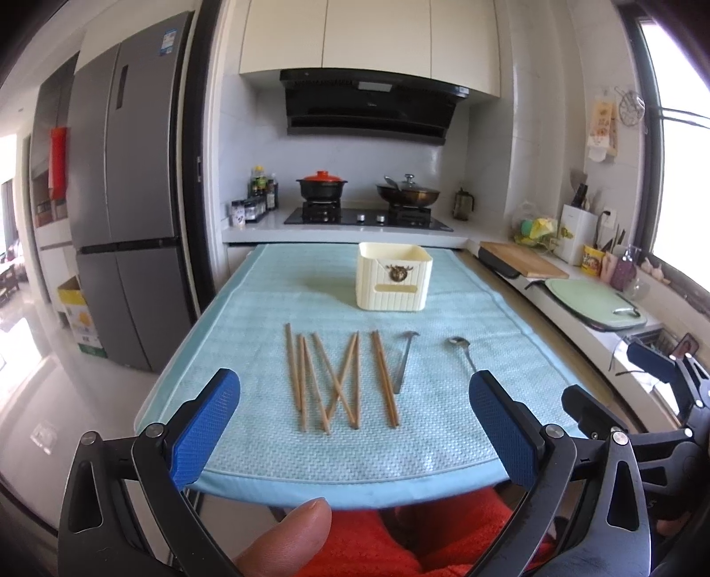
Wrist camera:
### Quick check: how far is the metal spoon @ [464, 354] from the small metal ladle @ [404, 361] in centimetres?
approx. 13.3 cm

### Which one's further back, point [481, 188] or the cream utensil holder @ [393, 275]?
point [481, 188]

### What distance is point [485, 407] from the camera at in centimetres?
approx. 9.4 cm

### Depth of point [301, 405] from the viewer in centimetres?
approx. 36.8 cm

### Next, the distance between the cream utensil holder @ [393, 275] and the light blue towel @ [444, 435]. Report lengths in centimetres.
approx. 35.3 cm

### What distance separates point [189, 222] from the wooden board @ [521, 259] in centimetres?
approx. 123.8 cm

